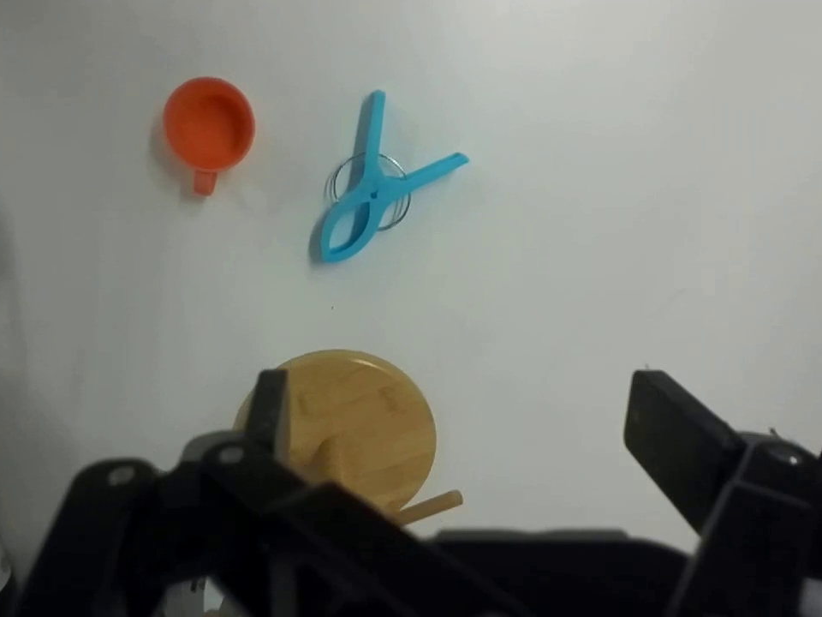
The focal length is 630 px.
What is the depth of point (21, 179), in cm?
45.1
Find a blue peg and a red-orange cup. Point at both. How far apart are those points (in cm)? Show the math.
Blue peg: pixel (388, 186), depth ≈ 44.0 cm
Red-orange cup: pixel (209, 124), depth ≈ 42.0 cm
Difference in the image plane ≈ 12.7 cm
Depth difference = 44.0 − 42.0 = 2.0 cm
Total distance = √(difference in the image plane² + depth difference²) = √(12.7² + 2.0²) = 12.9 cm
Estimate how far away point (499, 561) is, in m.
0.090
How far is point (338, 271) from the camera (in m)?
0.472
